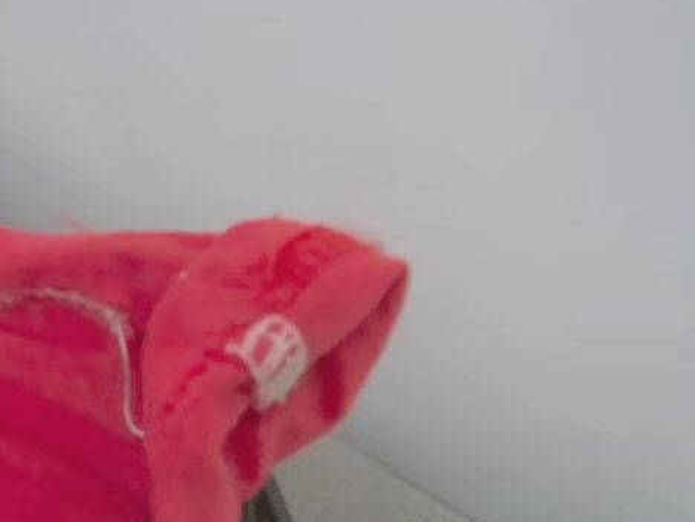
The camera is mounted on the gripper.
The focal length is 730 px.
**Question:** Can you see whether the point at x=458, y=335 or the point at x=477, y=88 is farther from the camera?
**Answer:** point at x=458, y=335

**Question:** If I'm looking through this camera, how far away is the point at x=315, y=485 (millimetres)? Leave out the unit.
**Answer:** 381

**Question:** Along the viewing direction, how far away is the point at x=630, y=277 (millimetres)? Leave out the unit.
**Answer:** 422

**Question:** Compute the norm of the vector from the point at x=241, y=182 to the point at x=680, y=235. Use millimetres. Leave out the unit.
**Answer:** 230

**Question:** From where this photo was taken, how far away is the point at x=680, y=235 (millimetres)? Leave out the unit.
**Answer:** 399

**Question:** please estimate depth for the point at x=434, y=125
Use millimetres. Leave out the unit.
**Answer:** 392

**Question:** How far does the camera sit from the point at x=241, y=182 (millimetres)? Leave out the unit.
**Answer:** 446

